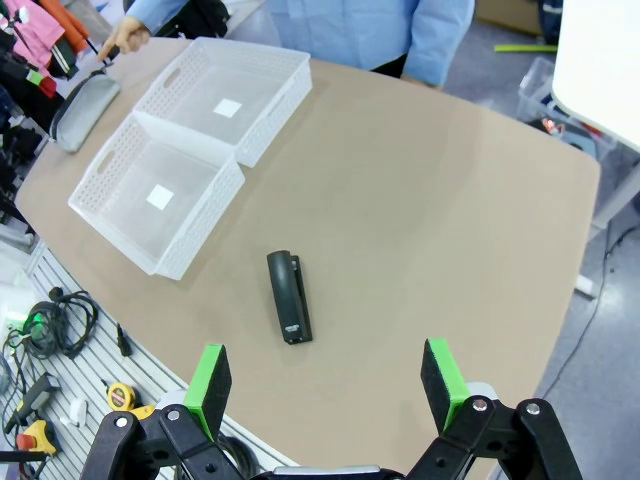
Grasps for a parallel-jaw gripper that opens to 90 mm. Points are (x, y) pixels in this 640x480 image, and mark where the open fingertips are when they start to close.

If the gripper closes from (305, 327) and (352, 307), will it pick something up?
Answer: No

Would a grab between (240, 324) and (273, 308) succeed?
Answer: No

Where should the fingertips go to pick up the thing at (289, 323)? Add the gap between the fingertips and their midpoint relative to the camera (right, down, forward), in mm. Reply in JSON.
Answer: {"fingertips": [[272, 301], [310, 292]], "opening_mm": 52, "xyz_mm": [-38, 64, 463]}

